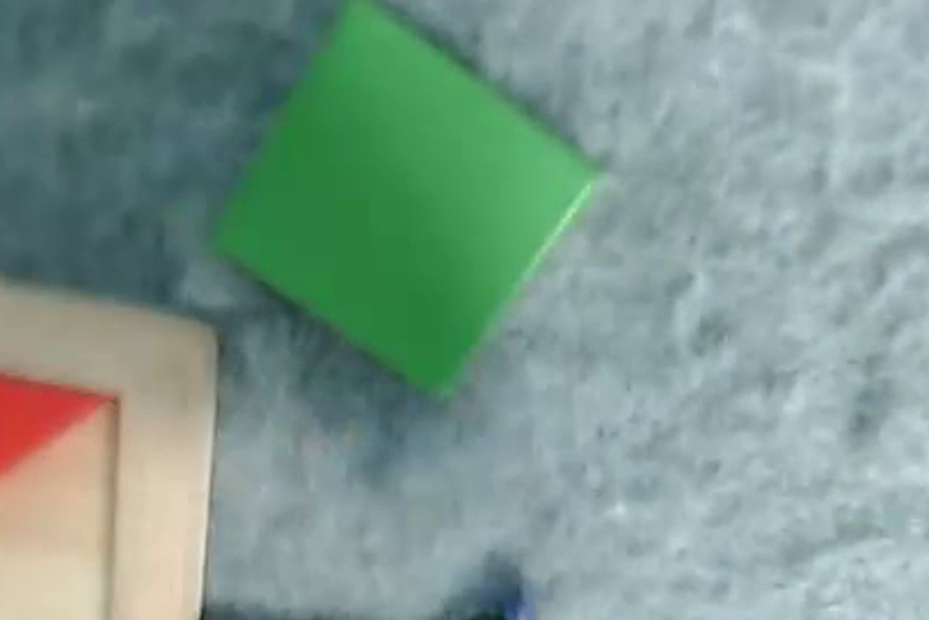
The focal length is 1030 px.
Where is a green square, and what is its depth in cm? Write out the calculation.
Pixel: (399, 202)
Edges: (280, 116), (521, 279)
Span in the image = √((521 - 280)² + (279 - 116)²) = 291 px
Physical span ≈ 3.4 cm
Distance = focal length × physical span / span in the image = 1030 × 3.4 / 291 = 12.0 cm
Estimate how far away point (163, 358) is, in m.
0.14
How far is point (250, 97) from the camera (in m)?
0.13
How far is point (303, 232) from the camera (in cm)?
12.6
